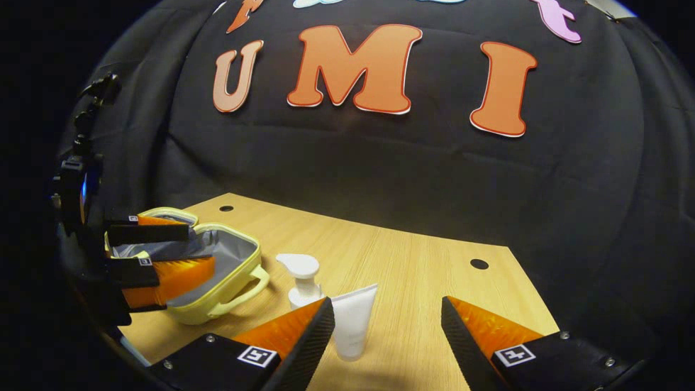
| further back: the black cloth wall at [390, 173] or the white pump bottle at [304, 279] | the black cloth wall |
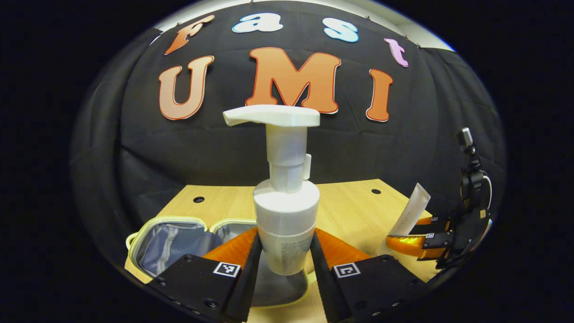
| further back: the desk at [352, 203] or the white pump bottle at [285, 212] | the desk |
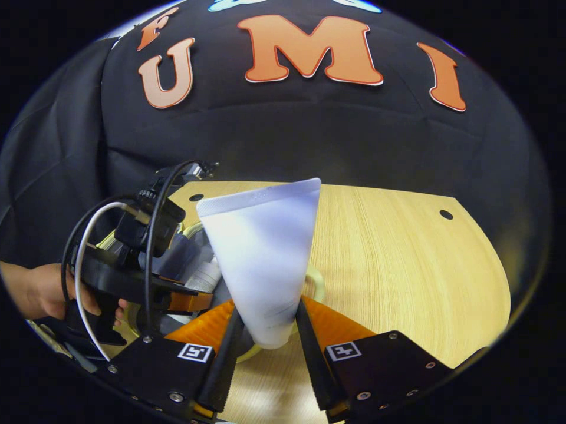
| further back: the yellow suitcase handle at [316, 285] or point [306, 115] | point [306, 115] |
